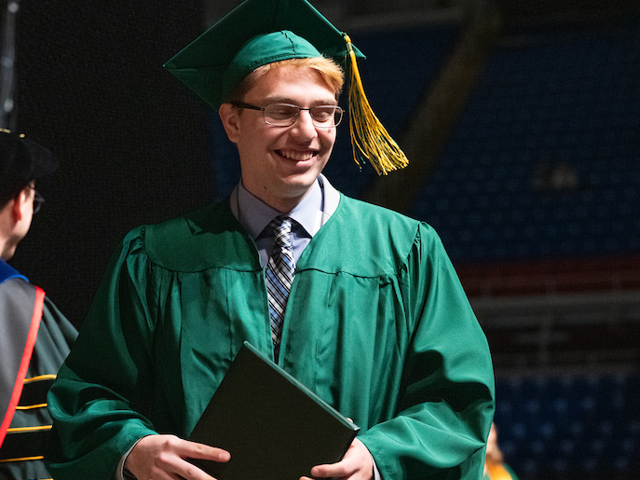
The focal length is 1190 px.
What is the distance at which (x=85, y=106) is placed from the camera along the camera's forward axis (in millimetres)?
3171

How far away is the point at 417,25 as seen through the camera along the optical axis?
17778 mm

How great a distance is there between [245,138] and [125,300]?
30 centimetres

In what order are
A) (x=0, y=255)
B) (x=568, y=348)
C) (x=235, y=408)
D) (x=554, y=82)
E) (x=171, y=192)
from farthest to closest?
(x=554, y=82) → (x=568, y=348) → (x=171, y=192) → (x=0, y=255) → (x=235, y=408)

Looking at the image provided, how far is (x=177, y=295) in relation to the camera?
1734 mm

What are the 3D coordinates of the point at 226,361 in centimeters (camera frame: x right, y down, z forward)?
(-13, 17, 169)

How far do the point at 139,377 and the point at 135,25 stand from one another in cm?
168

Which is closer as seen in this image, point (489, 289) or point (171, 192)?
point (171, 192)

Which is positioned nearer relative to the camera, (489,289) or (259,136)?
(259,136)

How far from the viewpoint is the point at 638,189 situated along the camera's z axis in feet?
44.0

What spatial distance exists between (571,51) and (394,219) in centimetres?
1517

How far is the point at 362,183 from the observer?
14.2 meters

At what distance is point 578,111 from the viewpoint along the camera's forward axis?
1500 cm

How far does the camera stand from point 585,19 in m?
17.0

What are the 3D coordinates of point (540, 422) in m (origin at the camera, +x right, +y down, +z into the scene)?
(2.10, 1.74, 11.24)

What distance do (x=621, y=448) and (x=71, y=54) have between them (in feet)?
28.0

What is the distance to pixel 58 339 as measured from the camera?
2.43 m

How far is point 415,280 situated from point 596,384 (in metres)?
9.91

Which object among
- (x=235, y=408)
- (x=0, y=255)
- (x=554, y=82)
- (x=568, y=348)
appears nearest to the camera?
(x=235, y=408)

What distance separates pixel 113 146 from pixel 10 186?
2.26 ft

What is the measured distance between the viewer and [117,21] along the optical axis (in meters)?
3.22

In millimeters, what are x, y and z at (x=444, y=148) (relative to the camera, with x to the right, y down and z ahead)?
(1620, -1184, 15406)

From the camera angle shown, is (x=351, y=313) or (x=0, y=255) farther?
(x=0, y=255)
